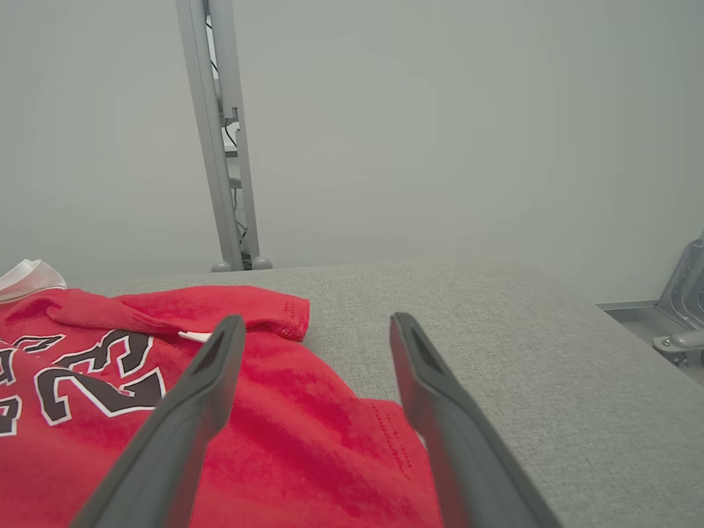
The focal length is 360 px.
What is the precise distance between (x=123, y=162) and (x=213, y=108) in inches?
6.64

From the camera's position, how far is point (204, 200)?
0.609 m

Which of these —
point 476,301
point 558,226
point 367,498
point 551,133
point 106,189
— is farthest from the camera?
point 558,226

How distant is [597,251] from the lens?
0.795m

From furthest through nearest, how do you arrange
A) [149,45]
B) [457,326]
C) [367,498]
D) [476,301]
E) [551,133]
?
[551,133]
[149,45]
[476,301]
[457,326]
[367,498]

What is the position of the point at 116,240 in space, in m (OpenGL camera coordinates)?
(-0.418, 0.044, -0.602)

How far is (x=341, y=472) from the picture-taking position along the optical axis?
0.155 m

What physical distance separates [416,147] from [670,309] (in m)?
0.720

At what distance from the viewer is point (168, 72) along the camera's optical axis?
0.519 m

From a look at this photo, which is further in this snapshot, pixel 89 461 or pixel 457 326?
pixel 457 326

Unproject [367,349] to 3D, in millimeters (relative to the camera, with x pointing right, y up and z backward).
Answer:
(10, -62, -259)

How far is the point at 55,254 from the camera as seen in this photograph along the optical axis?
0.585 m

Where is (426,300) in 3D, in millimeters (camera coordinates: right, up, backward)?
(66, -33, -333)

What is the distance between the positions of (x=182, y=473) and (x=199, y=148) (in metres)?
0.603

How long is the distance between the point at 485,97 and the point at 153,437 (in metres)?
0.684

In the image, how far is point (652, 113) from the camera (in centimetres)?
67.7

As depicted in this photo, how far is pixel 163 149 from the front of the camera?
22.05 inches

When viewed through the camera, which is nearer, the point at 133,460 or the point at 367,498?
the point at 133,460

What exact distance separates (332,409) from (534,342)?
0.184m

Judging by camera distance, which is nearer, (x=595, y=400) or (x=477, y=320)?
(x=595, y=400)

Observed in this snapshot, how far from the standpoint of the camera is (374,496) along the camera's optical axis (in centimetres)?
14.8

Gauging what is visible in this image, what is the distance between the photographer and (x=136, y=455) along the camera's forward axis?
0.055 m

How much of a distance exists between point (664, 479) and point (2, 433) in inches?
13.36
